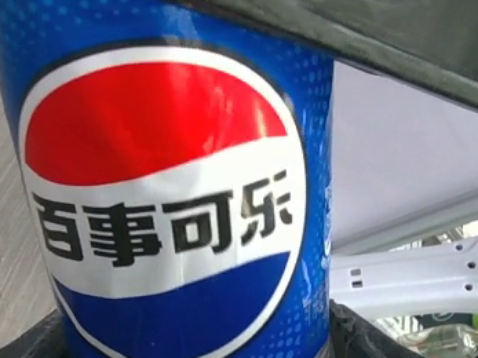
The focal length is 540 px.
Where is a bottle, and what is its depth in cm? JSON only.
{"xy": [168, 124], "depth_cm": 7.5}
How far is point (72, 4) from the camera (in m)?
0.068
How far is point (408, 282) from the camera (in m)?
0.425
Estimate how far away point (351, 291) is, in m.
0.432
